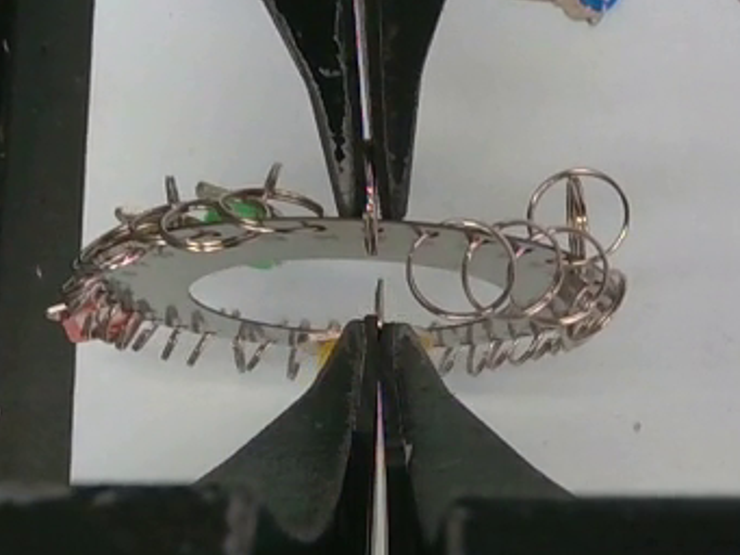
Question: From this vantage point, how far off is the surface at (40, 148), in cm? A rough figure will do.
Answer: About 37 cm.

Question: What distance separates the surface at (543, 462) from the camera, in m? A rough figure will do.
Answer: About 0.38 m.

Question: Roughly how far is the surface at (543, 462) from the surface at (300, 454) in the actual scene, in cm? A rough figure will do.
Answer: About 31 cm.

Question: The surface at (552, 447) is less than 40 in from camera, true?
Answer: Yes.

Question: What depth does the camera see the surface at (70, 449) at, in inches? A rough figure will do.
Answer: About 14 in.

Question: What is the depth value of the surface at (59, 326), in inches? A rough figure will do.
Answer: About 14 in.

